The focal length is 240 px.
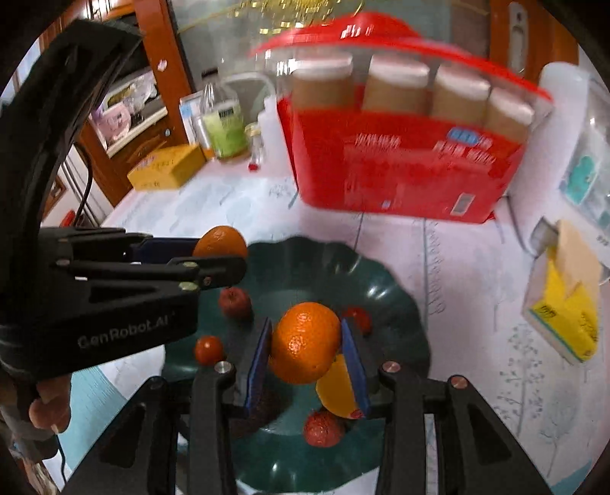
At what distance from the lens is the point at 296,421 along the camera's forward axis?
160mm

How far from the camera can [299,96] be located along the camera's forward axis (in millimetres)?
168

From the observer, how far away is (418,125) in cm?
16.5

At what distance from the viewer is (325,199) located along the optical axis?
0.929 feet

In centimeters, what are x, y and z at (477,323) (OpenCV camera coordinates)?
(18.0, 6.4, 18.9)

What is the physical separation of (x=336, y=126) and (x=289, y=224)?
142 mm

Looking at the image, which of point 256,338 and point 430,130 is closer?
point 256,338

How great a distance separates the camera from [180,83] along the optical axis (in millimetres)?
359

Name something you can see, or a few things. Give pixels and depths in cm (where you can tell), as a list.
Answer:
- yellow tissue box [565, 315]
- yellow fruit [335, 391]: 13.9 cm
- dark green scalloped plate [384, 277]: 20.9 cm

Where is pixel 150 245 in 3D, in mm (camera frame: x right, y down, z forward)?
(-98, -11, 124)

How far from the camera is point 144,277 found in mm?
79

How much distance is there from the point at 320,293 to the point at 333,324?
108 mm

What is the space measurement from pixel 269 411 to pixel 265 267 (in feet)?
0.47

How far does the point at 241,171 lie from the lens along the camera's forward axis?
392 mm

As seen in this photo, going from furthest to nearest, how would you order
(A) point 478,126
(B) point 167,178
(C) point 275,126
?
1. (B) point 167,178
2. (C) point 275,126
3. (A) point 478,126

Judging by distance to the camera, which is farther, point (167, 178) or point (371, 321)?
point (167, 178)

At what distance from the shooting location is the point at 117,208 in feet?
1.34

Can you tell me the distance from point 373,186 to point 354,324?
18.5cm
